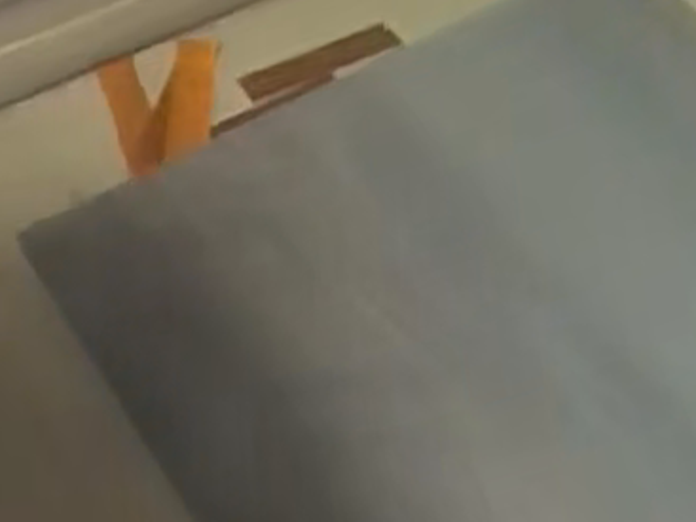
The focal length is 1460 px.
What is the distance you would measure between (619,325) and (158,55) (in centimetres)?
20.2

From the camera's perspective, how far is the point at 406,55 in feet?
1.712

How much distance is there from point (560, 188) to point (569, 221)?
0.012 m

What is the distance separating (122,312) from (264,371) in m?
0.055

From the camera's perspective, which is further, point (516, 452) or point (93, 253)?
point (93, 253)

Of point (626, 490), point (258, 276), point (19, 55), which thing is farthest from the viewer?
point (19, 55)

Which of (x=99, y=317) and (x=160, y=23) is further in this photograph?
(x=160, y=23)

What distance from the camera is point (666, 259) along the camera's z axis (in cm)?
45.3

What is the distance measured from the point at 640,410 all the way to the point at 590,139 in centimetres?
9.8

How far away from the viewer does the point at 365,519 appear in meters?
0.416

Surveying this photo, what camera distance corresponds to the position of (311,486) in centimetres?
42.3

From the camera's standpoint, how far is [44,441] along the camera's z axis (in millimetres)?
445

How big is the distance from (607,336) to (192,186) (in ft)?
0.458

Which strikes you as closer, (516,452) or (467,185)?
(516,452)

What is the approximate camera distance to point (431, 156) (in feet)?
1.561

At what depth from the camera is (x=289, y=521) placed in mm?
419

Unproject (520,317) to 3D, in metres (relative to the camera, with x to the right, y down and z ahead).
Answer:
(0.050, 0.016, 0.439)

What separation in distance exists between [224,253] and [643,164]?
0.136 m

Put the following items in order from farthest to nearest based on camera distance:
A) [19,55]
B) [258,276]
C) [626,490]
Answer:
[19,55], [258,276], [626,490]

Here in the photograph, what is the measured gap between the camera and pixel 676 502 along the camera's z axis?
1.335ft

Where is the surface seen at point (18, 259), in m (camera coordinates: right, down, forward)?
(-0.110, 0.000, 0.478)

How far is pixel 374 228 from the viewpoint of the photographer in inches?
18.16

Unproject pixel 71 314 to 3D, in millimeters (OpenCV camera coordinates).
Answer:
(-89, 17, 466)
